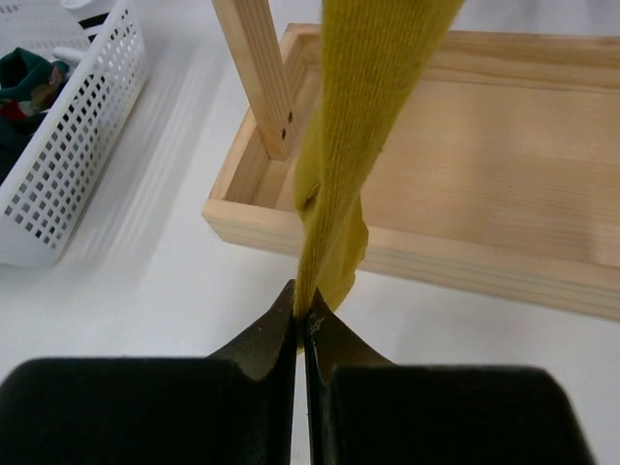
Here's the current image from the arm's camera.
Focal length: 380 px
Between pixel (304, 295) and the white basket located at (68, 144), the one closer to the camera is pixel (304, 295).
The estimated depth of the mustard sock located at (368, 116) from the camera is 0.085 m.
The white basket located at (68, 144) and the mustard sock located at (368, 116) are 0.339 m apart.
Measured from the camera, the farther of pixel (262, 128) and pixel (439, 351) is pixel (262, 128).
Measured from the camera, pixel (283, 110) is 0.344 m away.
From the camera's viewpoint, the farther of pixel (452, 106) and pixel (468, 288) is pixel (452, 106).
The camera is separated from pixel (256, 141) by 0.340 m.
